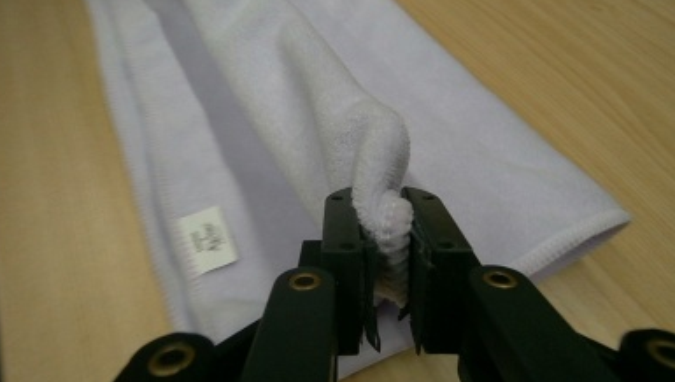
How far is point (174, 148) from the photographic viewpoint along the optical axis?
8.47 inches

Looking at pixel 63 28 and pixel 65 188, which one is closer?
pixel 65 188

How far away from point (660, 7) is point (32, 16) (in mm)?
477

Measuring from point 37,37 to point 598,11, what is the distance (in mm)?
413

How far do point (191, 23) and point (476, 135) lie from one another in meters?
0.210

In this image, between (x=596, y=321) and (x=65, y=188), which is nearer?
(x=596, y=321)

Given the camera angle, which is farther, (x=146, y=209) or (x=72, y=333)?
(x=146, y=209)

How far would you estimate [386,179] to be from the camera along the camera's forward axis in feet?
0.328

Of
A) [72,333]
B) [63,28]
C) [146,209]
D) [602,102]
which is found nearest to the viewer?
[72,333]

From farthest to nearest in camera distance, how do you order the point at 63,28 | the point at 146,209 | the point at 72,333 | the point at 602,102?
the point at 63,28 > the point at 602,102 > the point at 146,209 > the point at 72,333

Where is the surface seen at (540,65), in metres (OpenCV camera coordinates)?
(0.140, -0.086, 0.258)

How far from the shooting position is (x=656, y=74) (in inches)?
10.00

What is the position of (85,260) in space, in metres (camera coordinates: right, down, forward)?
(-0.119, 0.033, 0.182)

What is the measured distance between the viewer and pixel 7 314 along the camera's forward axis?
16.9cm

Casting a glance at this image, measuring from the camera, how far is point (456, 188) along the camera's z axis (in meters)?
0.195

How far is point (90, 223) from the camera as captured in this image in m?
0.192

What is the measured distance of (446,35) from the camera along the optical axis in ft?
0.897

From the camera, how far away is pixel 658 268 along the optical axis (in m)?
0.180

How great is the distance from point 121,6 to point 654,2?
415mm

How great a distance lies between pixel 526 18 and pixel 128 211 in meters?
0.302

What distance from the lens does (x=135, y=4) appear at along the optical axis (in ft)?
0.932

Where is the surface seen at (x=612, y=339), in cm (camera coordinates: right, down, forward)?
(12.2, 6.6, 16.4)

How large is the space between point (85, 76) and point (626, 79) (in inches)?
14.09
